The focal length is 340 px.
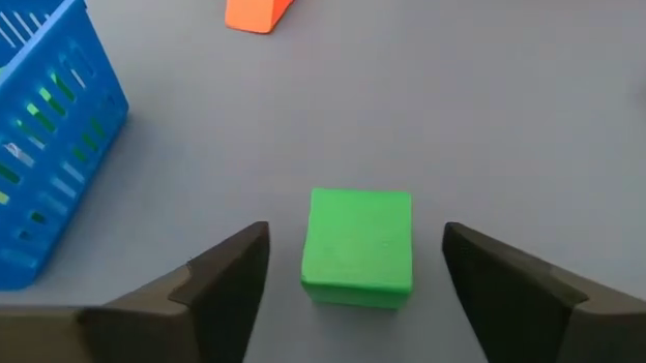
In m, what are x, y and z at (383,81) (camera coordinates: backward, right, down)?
(-0.167, 0.030, -0.050)

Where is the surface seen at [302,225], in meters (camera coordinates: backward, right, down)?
(-0.132, -0.008, 0.017)

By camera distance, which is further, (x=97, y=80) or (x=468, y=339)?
(x=97, y=80)

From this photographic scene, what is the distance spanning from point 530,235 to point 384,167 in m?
0.061

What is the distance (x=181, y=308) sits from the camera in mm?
58

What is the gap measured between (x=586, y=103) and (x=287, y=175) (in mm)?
140

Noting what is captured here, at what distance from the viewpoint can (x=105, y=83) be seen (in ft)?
0.462

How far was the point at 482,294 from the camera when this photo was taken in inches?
3.29

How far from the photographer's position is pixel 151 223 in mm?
138

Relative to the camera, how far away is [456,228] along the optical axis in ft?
0.325

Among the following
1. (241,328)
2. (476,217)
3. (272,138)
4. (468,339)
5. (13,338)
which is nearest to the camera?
(13,338)

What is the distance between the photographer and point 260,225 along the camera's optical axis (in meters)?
0.103

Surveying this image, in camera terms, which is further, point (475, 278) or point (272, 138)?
point (272, 138)

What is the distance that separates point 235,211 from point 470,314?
0.304ft

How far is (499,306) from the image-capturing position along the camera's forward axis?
0.253 ft

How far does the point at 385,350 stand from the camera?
10.8cm

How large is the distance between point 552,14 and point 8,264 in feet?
0.883

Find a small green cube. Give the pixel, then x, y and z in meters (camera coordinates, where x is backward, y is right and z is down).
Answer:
(357,245), at (-0.097, 0.010, 0.019)
